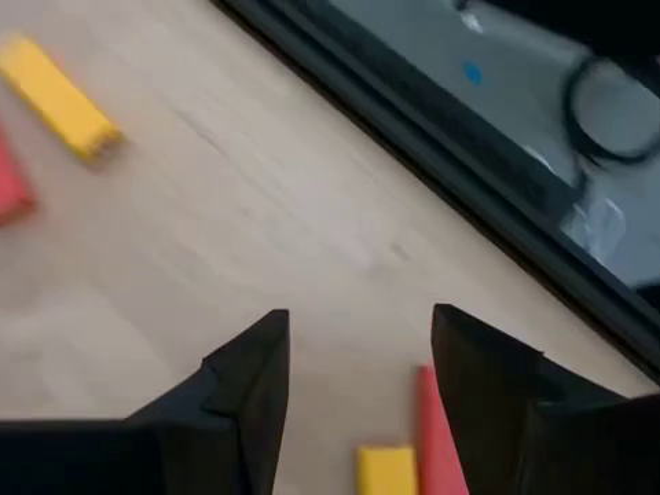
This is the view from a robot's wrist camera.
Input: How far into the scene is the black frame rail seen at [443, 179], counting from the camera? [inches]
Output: 9.1 in or so.
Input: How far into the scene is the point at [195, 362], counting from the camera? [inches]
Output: 8.1 in or so.
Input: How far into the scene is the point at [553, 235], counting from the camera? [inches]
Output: 8.7 in or so.
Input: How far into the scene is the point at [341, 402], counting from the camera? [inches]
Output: 8.2 in or so.
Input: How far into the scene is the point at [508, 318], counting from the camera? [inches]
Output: 9.0 in or so.
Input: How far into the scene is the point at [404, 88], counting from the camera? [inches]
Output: 9.5 in or so.
